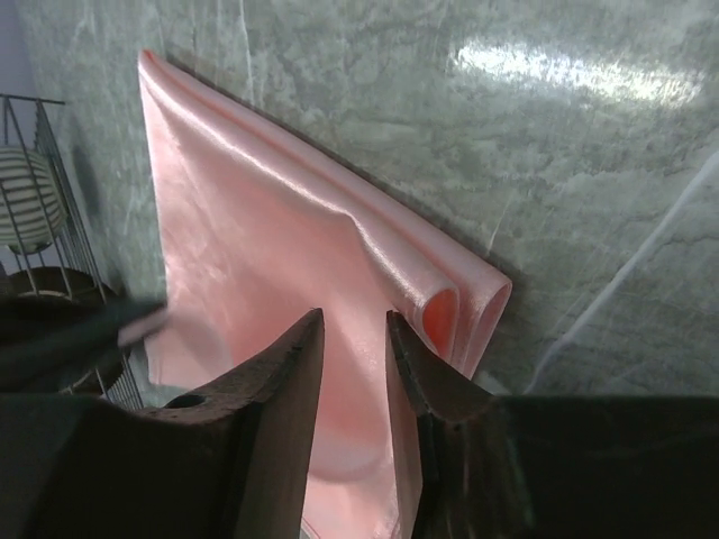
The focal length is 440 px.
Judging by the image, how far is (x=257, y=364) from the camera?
0.315 ft

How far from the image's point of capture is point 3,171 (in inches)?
16.82

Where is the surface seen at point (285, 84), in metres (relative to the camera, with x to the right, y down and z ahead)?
(-0.033, -0.074, 0.178)

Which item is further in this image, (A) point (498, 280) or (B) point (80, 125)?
(B) point (80, 125)

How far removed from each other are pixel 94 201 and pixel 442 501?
553 mm

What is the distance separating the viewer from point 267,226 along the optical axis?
8.02 inches

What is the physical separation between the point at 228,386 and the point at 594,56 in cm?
10.2

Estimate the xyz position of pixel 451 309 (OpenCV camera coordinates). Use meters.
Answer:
(0.023, 0.012, 0.123)

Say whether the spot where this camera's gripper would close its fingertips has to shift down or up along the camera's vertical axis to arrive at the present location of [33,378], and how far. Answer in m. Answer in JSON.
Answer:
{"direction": "down", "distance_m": 0.024}

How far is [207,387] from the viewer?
0.08m

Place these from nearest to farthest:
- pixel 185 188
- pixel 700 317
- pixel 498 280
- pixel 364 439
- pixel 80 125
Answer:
pixel 700 317 → pixel 498 280 → pixel 364 439 → pixel 185 188 → pixel 80 125

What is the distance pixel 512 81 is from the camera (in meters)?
0.11

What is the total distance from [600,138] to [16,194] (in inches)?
20.55

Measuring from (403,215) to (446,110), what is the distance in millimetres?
33

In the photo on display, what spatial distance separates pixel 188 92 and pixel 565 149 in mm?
188

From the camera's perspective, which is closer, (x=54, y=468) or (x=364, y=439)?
(x=54, y=468)

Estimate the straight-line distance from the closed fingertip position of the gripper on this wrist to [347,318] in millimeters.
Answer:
30

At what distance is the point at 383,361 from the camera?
17.0 centimetres

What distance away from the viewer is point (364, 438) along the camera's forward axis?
198 millimetres

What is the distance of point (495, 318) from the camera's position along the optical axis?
0.13 meters

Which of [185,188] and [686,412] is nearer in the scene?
[686,412]

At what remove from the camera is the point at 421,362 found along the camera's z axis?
9.7 centimetres

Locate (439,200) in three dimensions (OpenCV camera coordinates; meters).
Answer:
(0.022, -0.020, 0.136)

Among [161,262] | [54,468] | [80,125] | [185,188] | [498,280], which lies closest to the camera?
[54,468]

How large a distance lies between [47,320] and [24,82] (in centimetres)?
58.1

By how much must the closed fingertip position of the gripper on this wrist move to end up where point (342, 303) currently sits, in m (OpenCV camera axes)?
(-0.005, -0.004, 0.030)

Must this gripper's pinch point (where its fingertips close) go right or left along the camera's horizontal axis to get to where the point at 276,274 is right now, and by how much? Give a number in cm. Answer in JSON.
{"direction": "left", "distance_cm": 3.9}
